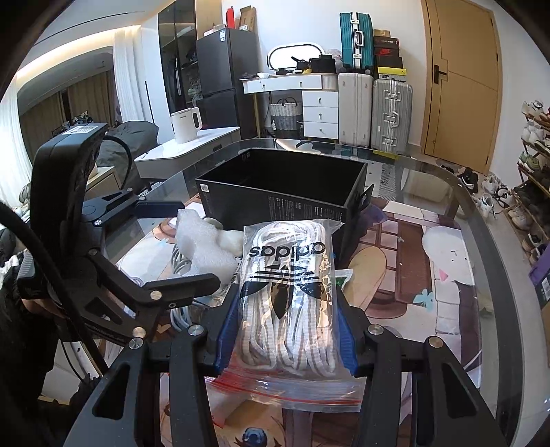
Seen from the camera, point (191,247) lies at a depth of 158 mm.
Point (359,355) appears at a camera distance of 64 mm.
Point (277,83) is at a depth of 1625 mm.
